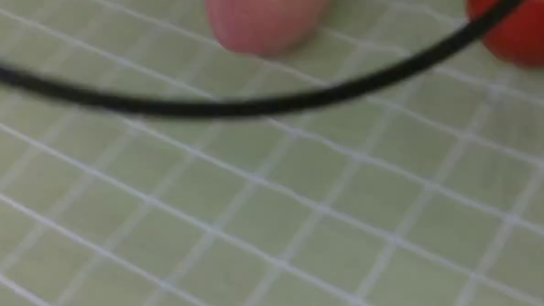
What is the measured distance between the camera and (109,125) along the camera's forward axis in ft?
1.75

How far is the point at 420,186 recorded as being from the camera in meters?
0.44

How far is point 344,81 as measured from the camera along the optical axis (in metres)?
0.51

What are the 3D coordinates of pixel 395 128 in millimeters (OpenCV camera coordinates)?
(71, -14, 472)

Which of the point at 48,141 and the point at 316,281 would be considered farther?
the point at 48,141

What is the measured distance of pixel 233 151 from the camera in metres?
0.49

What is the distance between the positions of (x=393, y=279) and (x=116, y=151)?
0.20m

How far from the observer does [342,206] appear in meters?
0.45

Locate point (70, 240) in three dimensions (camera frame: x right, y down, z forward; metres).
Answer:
(-0.113, 0.049, 0.484)

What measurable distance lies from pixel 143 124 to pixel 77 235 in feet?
0.27

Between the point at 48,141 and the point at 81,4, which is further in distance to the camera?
the point at 81,4

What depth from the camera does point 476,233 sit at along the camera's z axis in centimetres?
41.7

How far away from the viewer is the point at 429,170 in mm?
448

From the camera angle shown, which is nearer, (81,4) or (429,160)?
(429,160)

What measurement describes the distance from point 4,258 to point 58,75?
0.465ft

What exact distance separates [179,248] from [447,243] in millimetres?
146

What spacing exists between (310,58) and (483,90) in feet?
0.37

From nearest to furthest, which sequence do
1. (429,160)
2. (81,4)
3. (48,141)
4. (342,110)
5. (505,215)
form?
(505,215) < (429,160) < (342,110) < (48,141) < (81,4)

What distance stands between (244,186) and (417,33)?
147 millimetres

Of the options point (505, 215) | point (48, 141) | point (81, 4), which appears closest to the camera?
point (505, 215)

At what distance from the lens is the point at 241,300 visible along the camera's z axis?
43.0 centimetres

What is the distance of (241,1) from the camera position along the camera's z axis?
49.1 cm

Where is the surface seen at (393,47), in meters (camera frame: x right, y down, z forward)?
(0.075, -0.066, 0.511)
